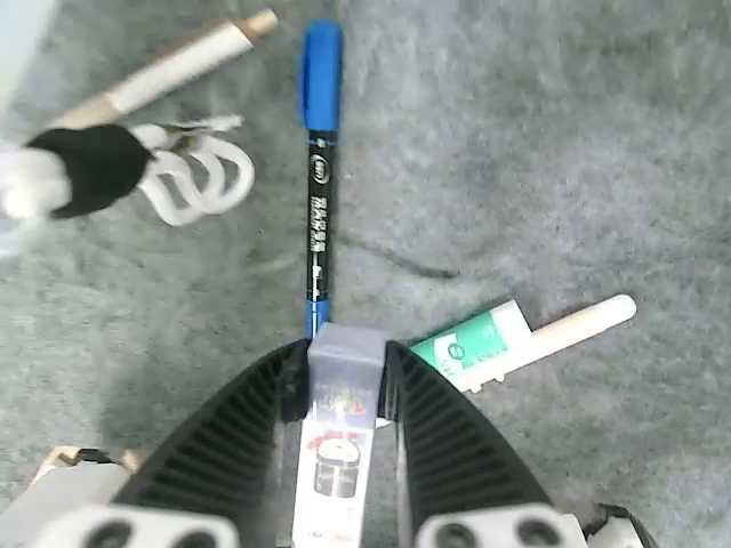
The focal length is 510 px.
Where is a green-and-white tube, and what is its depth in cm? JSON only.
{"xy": [486, 344], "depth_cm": 23.1}
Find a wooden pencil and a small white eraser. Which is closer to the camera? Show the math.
Wooden pencil: at (173, 69), depth ≈ 21.4 cm
Small white eraser: at (339, 438), depth ≈ 12.9 cm
Compare the depths: 12.9 < 21.4
Answer: small white eraser
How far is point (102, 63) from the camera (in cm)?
22.3
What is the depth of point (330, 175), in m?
0.223
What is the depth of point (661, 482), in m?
0.257
